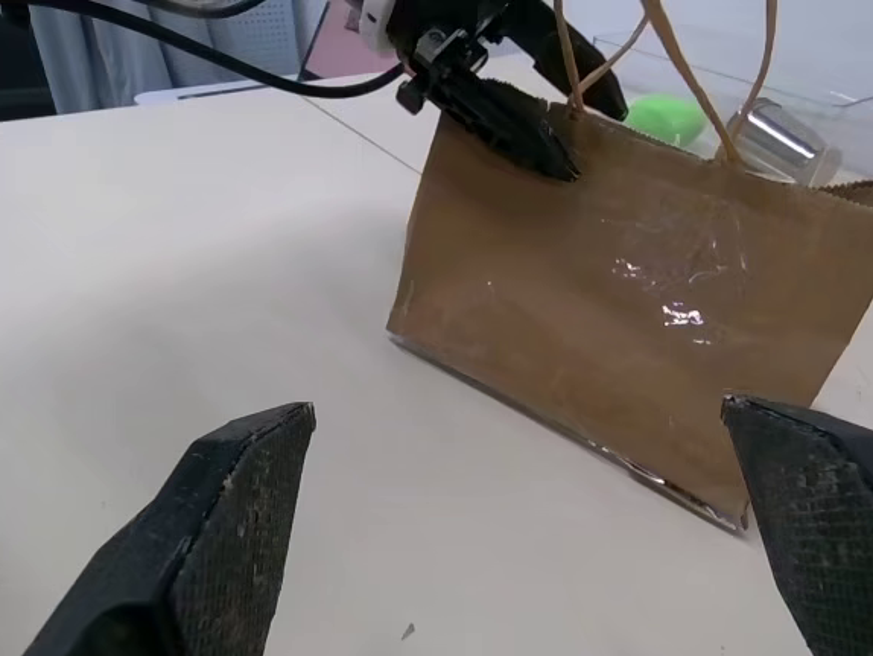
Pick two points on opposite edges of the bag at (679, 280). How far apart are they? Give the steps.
Actual size ≈ 19.8 cm
Edges: (433, 143), (832, 365)
Size in the image = sqrt((832 - 433)^2 + (365 - 143)^2) = 457 px
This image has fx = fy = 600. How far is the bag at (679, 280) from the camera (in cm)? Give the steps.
Distance from the camera = focal length * actual size / size in the image = 600 * 19.8 / 457 = 26.0 cm
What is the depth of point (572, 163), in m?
0.264
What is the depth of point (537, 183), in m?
0.273
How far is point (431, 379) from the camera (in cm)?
30.6
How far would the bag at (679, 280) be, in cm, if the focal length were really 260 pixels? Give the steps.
Distance from the camera = focal length * actual size / size in the image = 260 * 19.8 / 457 = 11.3 cm
